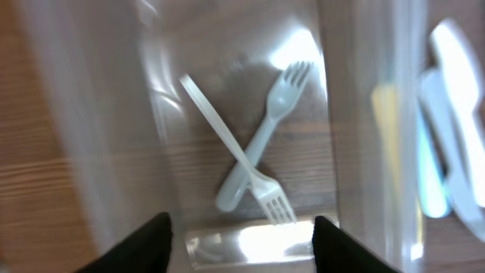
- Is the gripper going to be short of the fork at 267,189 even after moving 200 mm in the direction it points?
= no
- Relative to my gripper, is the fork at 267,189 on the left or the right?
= right
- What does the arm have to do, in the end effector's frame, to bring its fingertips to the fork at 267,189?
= right 24 mm, then down 84 mm, then forward 127 mm
